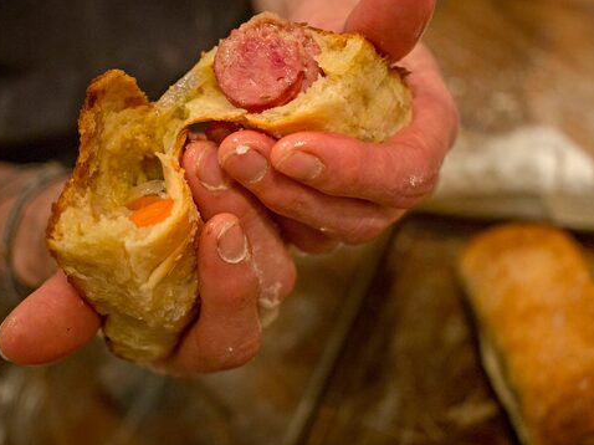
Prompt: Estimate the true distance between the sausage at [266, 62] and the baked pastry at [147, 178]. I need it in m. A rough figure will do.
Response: 0.06 m

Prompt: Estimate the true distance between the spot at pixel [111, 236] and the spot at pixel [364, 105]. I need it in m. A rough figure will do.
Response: 0.09 m

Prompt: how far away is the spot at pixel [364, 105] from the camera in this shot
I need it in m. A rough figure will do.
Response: 0.28 m

